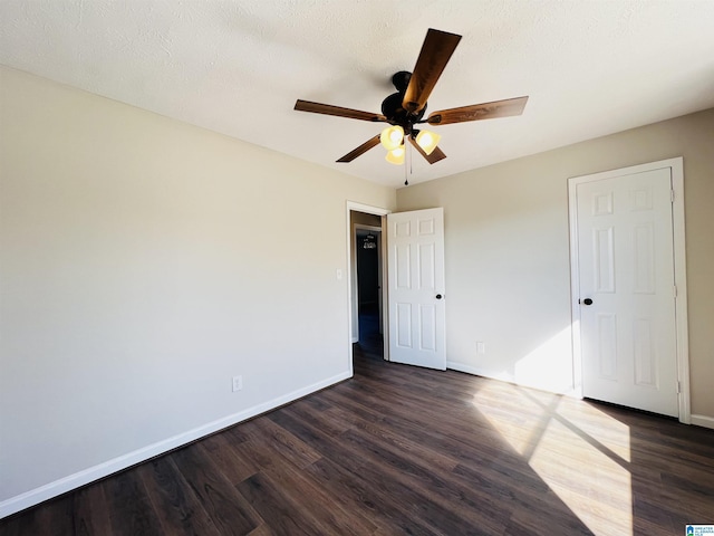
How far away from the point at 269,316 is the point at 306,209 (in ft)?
3.84

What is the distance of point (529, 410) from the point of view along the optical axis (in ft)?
8.26

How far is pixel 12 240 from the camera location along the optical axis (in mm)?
1557

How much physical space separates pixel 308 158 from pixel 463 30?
185 centimetres

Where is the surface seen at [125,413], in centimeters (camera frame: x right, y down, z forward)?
(-157, 99, 189)

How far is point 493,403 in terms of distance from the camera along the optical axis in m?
2.65

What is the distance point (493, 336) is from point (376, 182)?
2.42 metres

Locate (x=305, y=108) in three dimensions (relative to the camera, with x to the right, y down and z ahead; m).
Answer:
(-0.28, -0.86, 1.52)

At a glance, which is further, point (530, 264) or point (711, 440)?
point (530, 264)

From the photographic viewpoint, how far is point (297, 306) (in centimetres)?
288

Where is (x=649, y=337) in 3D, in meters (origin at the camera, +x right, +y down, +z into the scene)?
(2.49, 0.59, 2.38)

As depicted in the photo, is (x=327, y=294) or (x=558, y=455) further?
(x=327, y=294)

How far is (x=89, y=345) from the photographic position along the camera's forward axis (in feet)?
5.82

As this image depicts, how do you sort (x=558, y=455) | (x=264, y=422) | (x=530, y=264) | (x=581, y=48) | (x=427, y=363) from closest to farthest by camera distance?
1. (x=581, y=48)
2. (x=558, y=455)
3. (x=264, y=422)
4. (x=530, y=264)
5. (x=427, y=363)

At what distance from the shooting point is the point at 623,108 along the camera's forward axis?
6.93 feet

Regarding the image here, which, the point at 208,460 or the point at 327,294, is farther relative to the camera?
the point at 327,294

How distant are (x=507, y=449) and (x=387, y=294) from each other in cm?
228

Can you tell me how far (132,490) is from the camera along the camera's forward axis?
5.55 ft

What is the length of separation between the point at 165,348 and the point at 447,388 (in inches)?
105

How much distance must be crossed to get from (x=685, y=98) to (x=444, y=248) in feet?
7.28

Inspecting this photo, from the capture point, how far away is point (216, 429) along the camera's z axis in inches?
90.4

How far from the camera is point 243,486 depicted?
1706mm

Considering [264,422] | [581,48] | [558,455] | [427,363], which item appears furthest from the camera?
[427,363]
